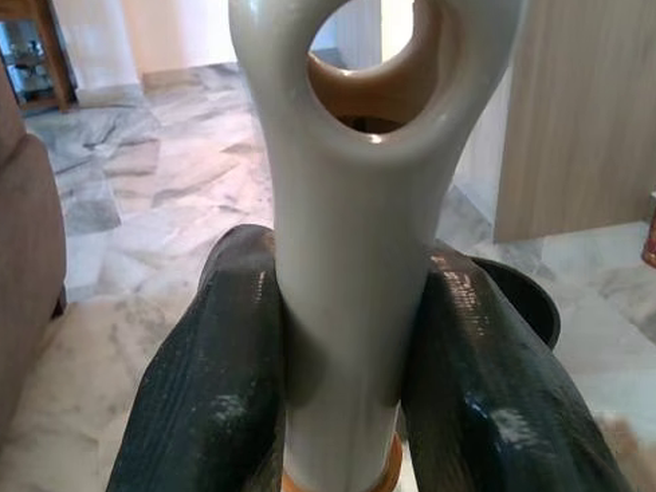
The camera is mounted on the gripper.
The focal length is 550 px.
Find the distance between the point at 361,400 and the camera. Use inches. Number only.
3.3

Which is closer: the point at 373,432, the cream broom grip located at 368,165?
cream broom grip located at 368,165

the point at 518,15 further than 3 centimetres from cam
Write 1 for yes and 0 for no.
1

